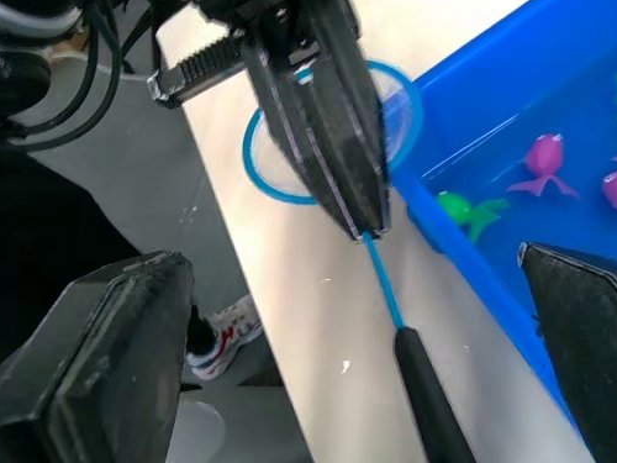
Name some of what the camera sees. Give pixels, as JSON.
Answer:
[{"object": "small net", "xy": [434, 429]}]

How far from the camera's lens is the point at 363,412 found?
0.855 ft

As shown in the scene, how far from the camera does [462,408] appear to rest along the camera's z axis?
0.770 feet

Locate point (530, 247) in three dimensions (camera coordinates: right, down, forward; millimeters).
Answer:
(45, 3, 96)

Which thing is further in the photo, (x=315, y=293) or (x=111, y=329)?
(x=315, y=293)

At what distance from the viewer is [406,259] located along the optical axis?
0.939 ft

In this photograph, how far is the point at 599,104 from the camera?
0.267 meters

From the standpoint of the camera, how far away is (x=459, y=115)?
26.4 cm

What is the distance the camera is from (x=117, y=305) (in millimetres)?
70

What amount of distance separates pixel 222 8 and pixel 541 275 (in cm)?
12.2

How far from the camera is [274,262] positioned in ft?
1.159

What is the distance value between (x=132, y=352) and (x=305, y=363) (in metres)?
0.238

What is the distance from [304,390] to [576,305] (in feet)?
0.745

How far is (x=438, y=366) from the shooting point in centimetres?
25.0

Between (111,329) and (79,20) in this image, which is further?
(79,20)

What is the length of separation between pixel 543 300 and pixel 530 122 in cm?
21.6

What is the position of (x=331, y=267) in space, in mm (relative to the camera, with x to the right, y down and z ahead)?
(16, 24, 325)
